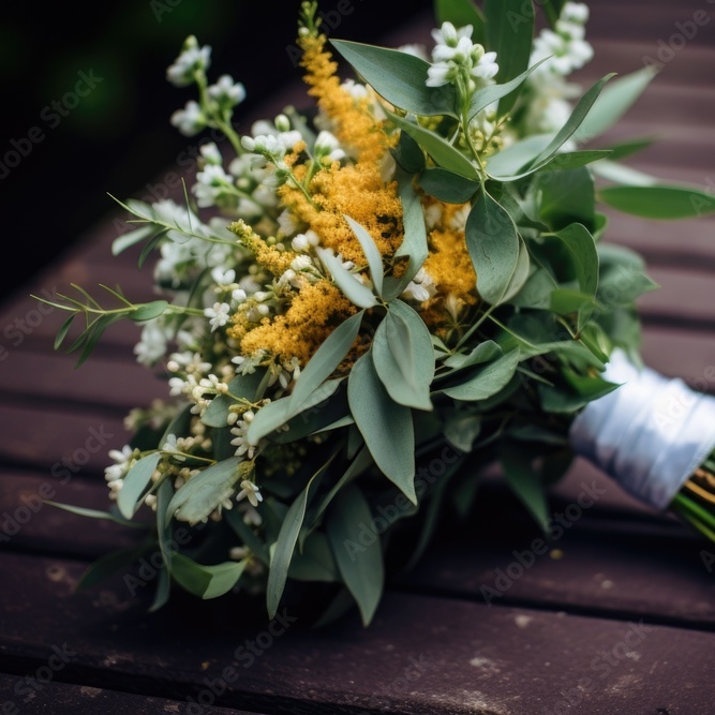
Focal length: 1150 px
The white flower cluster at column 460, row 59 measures 2.5 cm across.
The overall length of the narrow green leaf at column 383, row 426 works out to 5.4 cm.
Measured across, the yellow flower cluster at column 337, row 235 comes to 8.4 cm.
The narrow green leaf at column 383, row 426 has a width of 1.9 cm.
